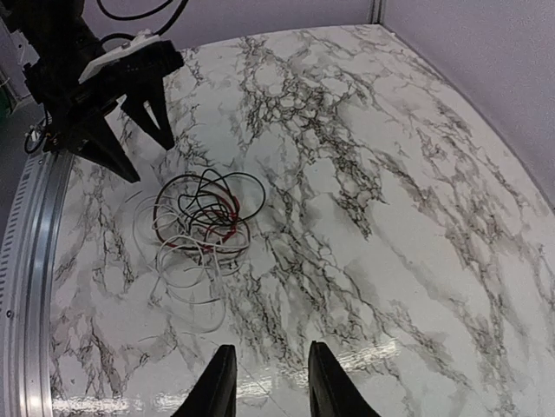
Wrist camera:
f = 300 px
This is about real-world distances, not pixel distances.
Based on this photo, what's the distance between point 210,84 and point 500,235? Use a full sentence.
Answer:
The direct distance between point 210,84 and point 500,235 works out to 514mm.
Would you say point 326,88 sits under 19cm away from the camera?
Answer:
No.
